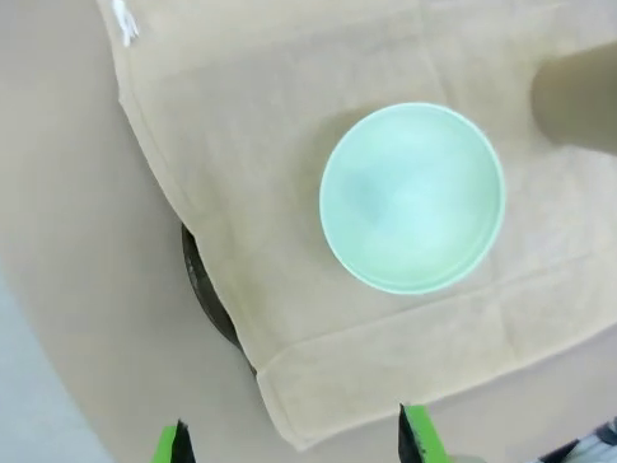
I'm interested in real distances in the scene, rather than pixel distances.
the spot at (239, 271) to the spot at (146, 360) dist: 4 in
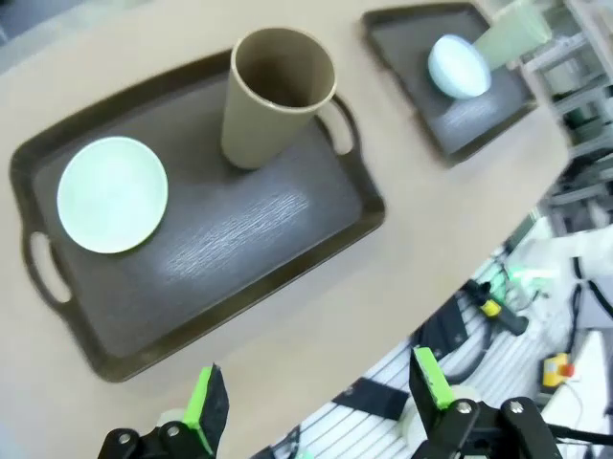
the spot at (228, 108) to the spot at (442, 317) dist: 23 in
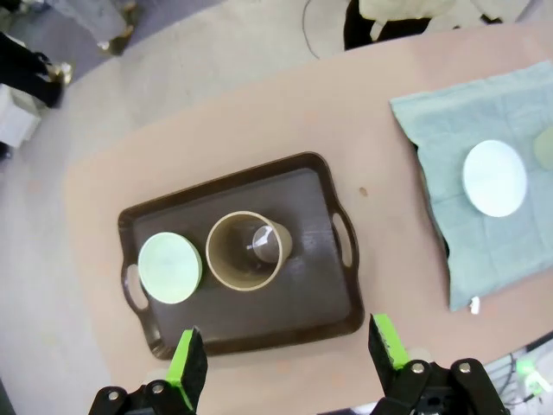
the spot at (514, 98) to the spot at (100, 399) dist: 28 in
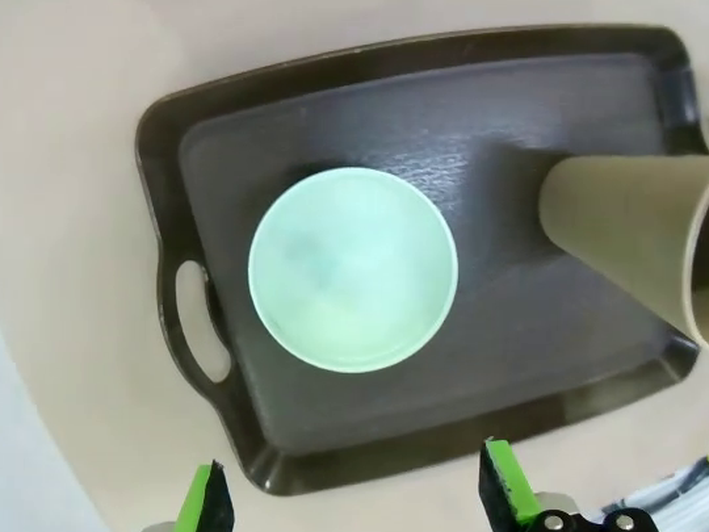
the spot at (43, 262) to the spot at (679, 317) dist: 15 in
